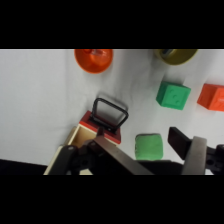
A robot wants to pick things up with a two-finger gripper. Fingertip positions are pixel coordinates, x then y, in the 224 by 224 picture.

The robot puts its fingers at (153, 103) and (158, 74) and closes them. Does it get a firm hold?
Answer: No

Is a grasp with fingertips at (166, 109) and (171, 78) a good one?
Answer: Yes

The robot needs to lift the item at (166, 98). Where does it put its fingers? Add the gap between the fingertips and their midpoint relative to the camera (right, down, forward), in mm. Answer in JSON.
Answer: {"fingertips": [[163, 109], [176, 78]], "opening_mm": 86, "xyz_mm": [151, -50, 319]}

